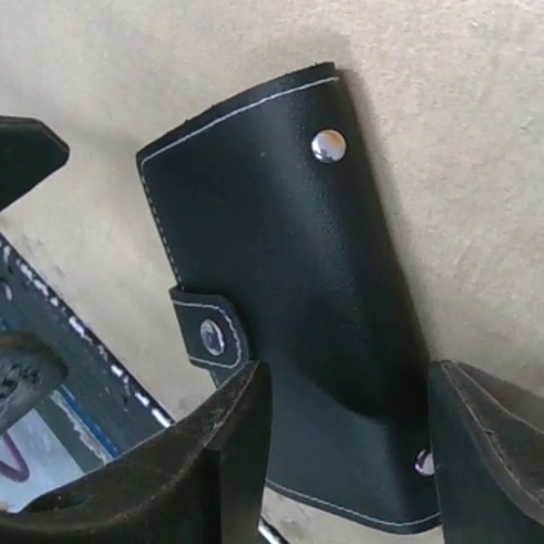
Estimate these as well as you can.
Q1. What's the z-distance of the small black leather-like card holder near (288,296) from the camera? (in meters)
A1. Roughly 0.152 meters

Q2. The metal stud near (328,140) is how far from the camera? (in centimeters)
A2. Roughly 13.4 centimeters

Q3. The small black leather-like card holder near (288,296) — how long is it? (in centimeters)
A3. Roughly 10.6 centimeters

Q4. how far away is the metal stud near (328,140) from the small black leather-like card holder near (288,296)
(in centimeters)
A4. Roughly 3.7 centimeters

